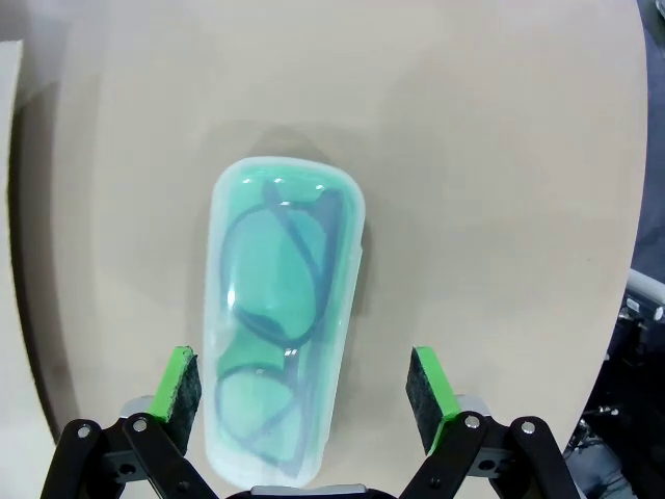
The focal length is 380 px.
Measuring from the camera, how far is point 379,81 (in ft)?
0.494

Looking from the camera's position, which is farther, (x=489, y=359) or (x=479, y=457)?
(x=489, y=359)

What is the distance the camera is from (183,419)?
0.101 m

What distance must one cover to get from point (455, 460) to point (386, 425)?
0.420ft

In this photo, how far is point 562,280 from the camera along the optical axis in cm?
17.9

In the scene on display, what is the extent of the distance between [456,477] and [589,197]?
0.550ft

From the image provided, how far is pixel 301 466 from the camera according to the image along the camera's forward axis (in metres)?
0.170

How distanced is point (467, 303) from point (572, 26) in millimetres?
162

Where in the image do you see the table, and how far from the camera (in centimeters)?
[499, 157], 16.1 centimeters

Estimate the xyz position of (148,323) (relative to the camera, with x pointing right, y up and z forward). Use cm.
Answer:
(-9.5, -3.4, 17.4)

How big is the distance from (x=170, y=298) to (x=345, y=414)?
110 millimetres

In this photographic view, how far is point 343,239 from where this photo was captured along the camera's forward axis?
0.460 feet

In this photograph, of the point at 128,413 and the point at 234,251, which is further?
the point at 234,251

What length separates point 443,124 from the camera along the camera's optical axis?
6.16 inches

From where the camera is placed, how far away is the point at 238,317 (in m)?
0.145

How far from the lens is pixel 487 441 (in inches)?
3.44

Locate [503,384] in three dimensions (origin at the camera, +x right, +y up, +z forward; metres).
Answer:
(0.099, -0.074, 0.194)

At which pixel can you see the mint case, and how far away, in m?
(286,352), 0.149 m
